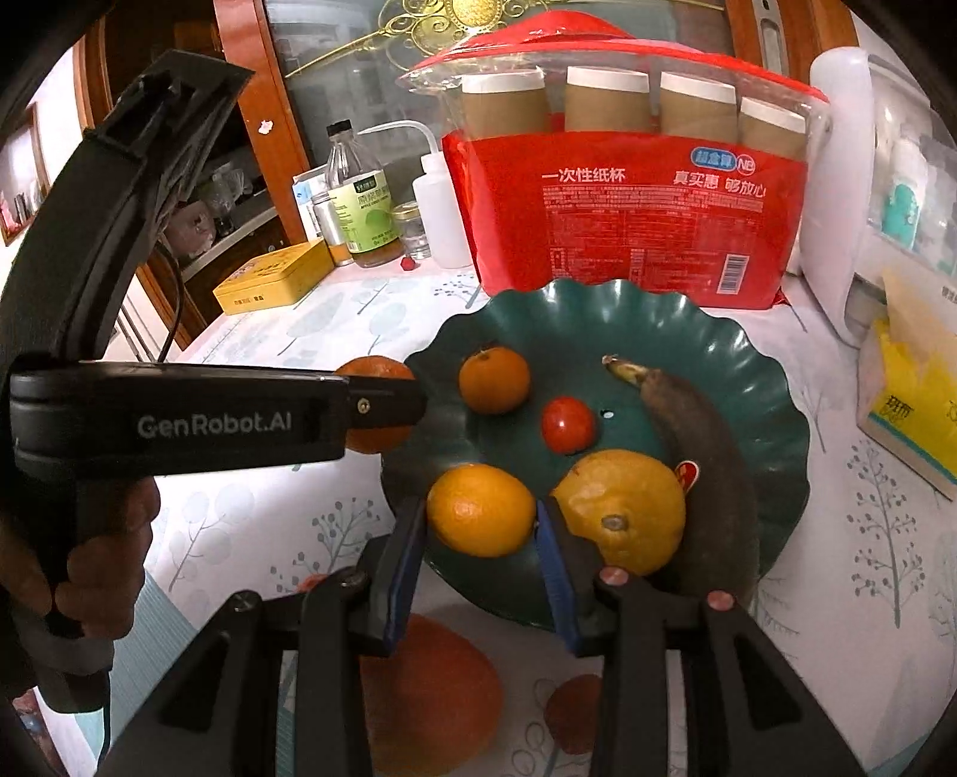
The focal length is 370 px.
Prompt: I'd like to know the width of the red tomato. Measure in mm.
Response: 28 mm

Prompt: Before I do anything, I need to know how wide the small mandarin is. Measure in mm.
Response: 42 mm

Prompt: Could you tell me whether the smaller yellow-orange citrus would fit into a gap 63 mm wide?
Response: yes

Prompt: distance from the yellow lemon-like fruit near [625, 508] to the dark banana near [700, 453]? Measure in mm.
Response: 54 mm

Prompt: Could you work out the distance between the smaller yellow-orange citrus near [481, 510] and the small mandarin near [494, 381]? Measure in mm.
Response: 102 mm

